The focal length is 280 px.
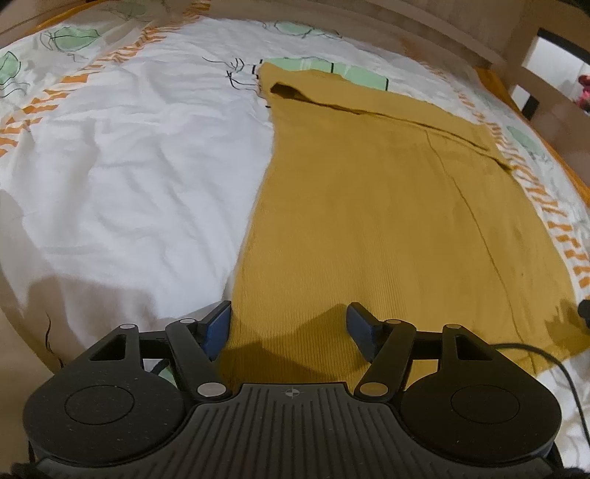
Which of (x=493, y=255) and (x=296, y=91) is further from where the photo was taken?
(x=296, y=91)

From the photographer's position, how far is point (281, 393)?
0.060 meters

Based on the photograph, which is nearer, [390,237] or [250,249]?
[250,249]

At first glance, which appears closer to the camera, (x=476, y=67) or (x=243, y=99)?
(x=243, y=99)

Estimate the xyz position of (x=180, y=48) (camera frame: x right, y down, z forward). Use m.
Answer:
(-0.209, -0.376, 0.389)

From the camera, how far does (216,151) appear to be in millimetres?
206

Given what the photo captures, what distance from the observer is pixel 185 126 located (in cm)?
22.2

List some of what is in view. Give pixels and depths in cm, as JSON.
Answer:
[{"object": "white bedsheet", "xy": [129, 166], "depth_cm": 18.1}, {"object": "mustard-yellow knitted garment", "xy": [376, 221], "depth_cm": 18.6}]

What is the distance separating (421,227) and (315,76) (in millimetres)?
311

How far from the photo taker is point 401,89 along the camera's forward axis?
0.405 m

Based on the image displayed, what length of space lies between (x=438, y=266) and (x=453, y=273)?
1.3 centimetres

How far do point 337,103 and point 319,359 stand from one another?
0.304 m

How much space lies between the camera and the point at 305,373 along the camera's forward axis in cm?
11.8

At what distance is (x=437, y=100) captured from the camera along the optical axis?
439 millimetres

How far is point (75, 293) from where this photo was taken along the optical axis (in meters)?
0.114

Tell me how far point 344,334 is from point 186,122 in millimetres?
223

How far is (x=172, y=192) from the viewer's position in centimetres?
17.1

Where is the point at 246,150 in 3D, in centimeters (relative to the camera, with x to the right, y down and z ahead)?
(-3.7, -7.9, 21.3)
